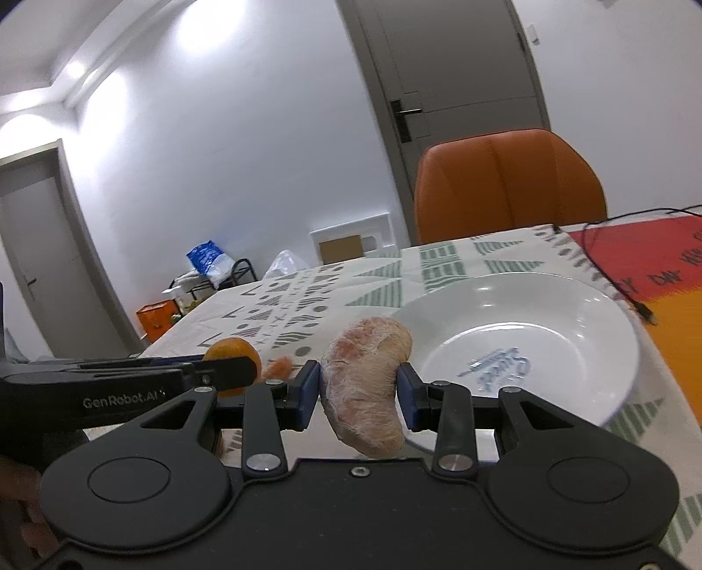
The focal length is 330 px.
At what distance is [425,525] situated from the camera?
0.134ft

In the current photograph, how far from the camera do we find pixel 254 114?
158.6cm

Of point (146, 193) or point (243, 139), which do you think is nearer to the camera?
point (243, 139)

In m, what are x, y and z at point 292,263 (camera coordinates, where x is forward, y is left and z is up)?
(1.745, 0.369, 0.142)

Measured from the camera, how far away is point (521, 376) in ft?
0.710

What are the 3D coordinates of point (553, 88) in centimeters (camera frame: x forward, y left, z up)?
(111.9, -90.2, 94.2)

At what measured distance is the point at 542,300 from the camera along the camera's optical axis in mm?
258

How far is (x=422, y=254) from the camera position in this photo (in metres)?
0.503

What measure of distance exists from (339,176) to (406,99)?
545 millimetres

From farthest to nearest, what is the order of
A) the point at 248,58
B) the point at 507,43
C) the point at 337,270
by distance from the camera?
the point at 248,58 → the point at 507,43 → the point at 337,270

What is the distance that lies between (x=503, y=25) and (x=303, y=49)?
41.73 inches

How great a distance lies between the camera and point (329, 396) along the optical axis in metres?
0.117

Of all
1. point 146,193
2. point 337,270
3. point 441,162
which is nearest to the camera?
point 337,270

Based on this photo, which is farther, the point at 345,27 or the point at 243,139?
the point at 243,139

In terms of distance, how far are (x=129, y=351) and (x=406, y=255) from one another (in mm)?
2926

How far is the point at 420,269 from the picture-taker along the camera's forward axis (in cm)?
44.1

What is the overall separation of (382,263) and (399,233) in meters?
1.281

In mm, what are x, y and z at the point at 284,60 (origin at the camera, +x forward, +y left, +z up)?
(1420, 410, 1240)

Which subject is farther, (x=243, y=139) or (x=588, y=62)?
(x=243, y=139)

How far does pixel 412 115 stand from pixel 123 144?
2046 mm

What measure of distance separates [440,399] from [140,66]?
2.637 metres

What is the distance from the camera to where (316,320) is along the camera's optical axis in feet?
1.309

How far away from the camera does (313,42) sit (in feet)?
4.450
